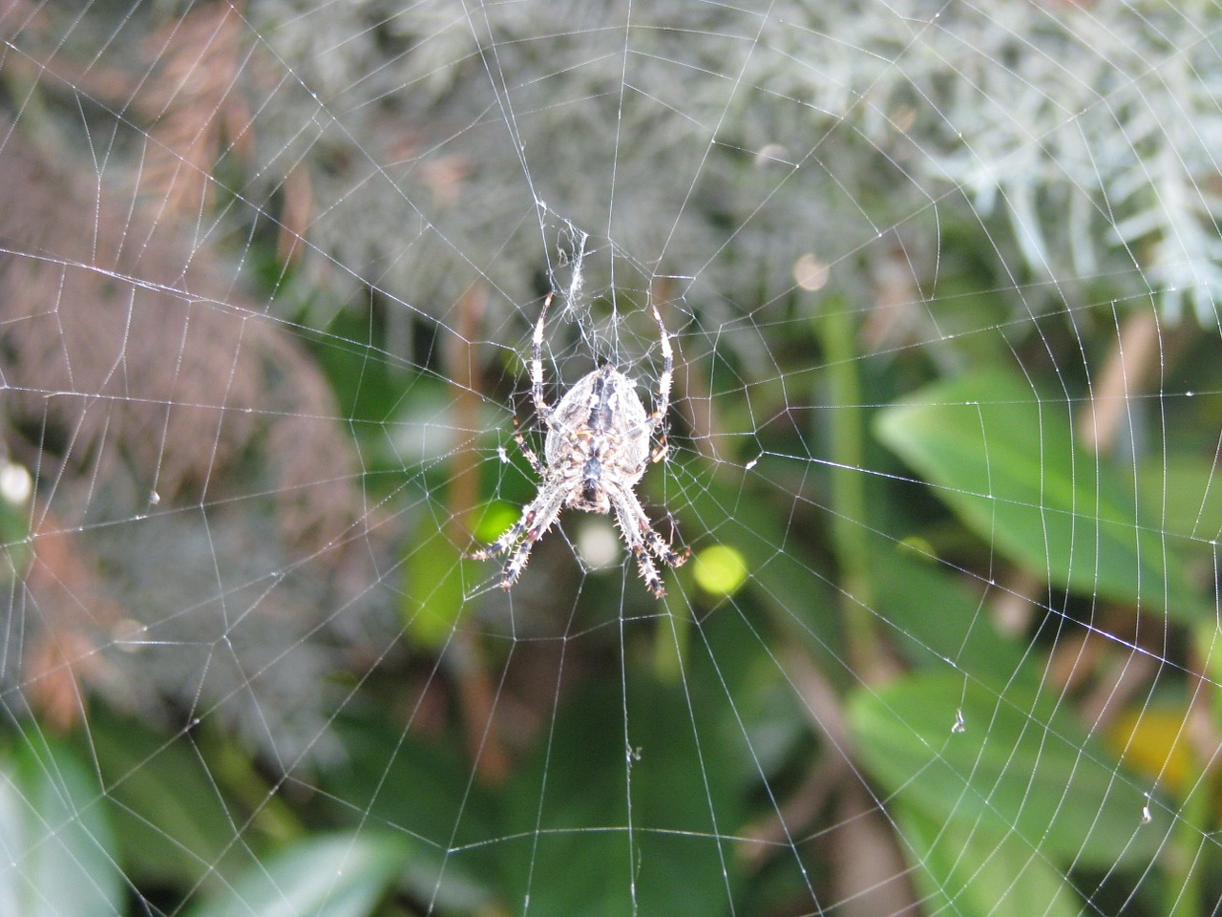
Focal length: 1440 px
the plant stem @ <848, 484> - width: 0.008 m
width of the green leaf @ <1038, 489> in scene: 0.038 m
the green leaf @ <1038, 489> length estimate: 0.088 m
